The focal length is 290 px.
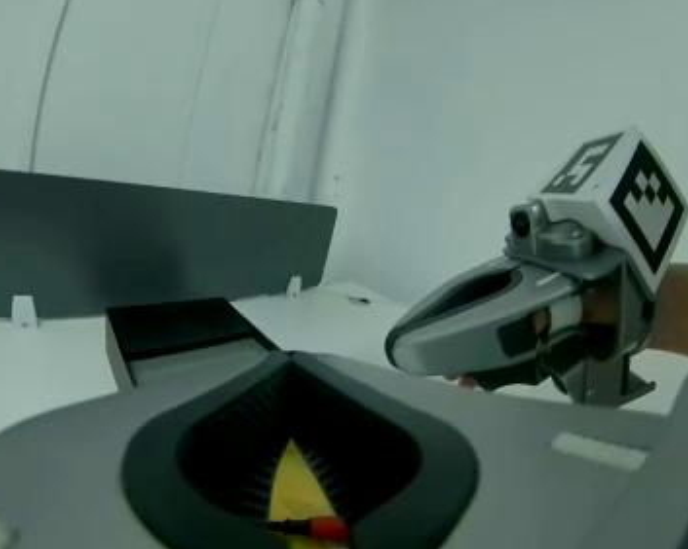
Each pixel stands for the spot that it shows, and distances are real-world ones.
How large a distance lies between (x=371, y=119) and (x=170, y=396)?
1.054 metres

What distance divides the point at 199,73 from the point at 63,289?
51.3 cm

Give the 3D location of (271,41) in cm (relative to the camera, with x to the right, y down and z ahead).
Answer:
(-16.4, -58.5, 57.8)

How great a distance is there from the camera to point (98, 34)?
0.294 m

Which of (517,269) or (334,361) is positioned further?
(517,269)

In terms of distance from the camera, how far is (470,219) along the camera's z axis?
2.709 ft

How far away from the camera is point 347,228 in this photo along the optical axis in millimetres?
1029

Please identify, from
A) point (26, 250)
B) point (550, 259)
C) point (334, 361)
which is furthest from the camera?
point (26, 250)

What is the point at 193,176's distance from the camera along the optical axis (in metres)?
0.573

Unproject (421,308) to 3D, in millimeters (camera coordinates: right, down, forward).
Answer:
(50, 23, 196)

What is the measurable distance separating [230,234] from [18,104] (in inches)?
18.61

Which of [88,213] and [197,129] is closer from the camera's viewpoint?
[88,213]

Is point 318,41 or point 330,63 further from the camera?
point 330,63

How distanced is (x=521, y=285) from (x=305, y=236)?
0.620 m

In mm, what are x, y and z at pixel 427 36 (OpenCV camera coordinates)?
(319, -770, 782)

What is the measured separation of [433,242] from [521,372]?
2.477 ft

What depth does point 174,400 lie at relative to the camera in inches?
2.61

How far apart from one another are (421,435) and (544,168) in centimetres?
87.5

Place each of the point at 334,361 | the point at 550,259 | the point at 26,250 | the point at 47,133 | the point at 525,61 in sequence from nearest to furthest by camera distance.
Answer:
the point at 334,361, the point at 550,259, the point at 26,250, the point at 47,133, the point at 525,61

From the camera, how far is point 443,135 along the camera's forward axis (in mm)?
825

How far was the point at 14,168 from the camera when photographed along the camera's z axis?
283mm

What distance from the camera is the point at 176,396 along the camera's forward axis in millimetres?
69

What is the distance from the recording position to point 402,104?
874mm
